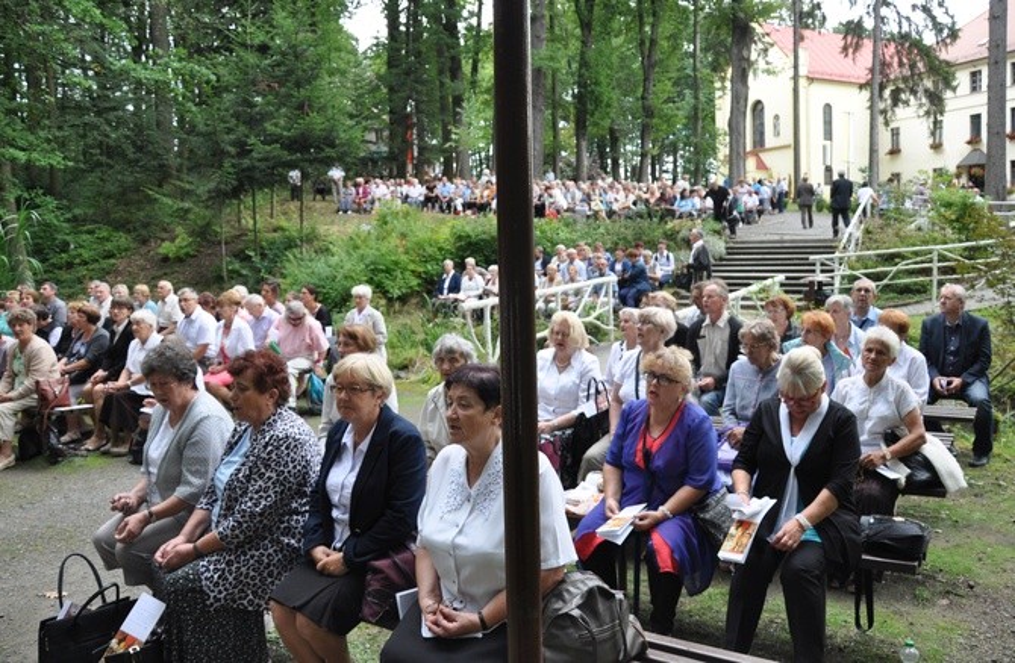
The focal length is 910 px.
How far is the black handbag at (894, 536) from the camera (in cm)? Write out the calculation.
Opposite edges: (860, 532), (927, 543)
Actual span ≈ 34.7 cm
Span in the image = √((927 − 860)² + (543 − 532)²) = 68 px
Distance from the camera = focal length × actual span ÷ span in the image = 910 × 34.7 ÷ 68 = 464.4 cm
